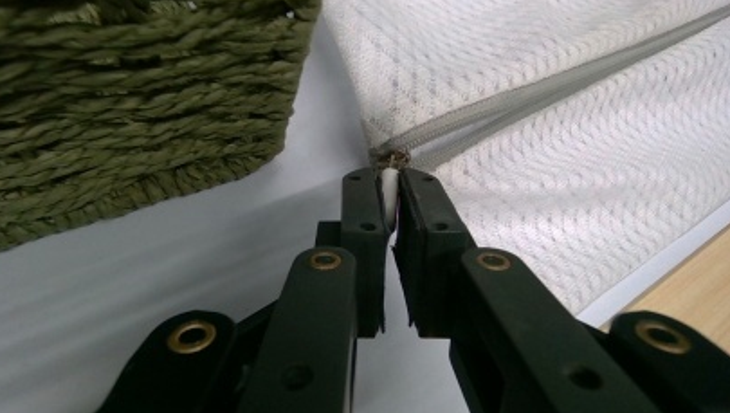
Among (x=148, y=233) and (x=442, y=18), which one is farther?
(x=442, y=18)

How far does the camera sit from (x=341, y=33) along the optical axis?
0.412 ft

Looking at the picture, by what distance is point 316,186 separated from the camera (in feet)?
0.406

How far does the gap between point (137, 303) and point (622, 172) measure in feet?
0.604

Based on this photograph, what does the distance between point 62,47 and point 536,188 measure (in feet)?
0.449

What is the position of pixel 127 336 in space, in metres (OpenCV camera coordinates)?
(-0.058, 0.032, 0.094)

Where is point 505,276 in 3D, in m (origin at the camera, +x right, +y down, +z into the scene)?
(0.025, 0.012, 0.069)

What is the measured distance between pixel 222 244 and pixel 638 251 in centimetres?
15.6

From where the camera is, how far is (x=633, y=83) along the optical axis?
0.179m

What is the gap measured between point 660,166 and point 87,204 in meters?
0.217

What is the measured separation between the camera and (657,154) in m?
0.178

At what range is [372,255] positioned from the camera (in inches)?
3.13

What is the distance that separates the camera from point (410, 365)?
11.4 cm

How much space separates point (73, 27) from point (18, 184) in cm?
4.6

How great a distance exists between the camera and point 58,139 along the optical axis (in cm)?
7.7

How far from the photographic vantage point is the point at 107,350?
0.092 metres

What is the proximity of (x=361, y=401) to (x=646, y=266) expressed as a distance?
0.134 metres

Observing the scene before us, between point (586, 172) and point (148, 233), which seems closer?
point (148, 233)

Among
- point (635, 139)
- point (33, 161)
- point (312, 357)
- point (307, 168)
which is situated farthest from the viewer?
point (635, 139)

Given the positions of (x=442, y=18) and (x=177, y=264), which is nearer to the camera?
(x=177, y=264)

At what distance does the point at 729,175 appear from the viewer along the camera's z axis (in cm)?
19.6

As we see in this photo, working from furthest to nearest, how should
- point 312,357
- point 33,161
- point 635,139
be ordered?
point 635,139, point 33,161, point 312,357

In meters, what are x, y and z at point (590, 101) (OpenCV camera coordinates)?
(0.097, -0.045, 0.167)
